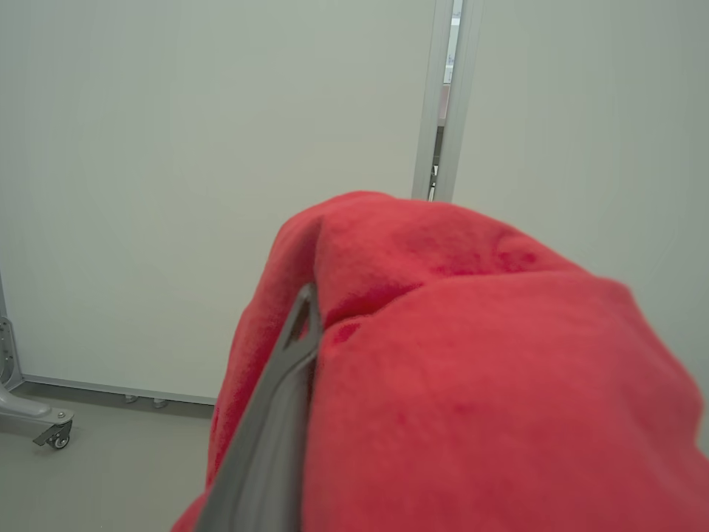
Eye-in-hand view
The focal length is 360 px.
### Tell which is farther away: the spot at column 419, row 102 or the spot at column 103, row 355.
My answer is the spot at column 103, row 355.

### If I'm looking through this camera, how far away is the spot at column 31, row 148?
0.697 m from the camera.

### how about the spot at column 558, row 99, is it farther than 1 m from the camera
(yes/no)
no

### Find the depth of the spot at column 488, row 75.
It's 0.701 m away.

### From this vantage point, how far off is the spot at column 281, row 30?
The depth is 0.661 m.

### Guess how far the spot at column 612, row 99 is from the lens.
Maybe 0.713 m.

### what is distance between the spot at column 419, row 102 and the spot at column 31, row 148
About 0.823 m apart.

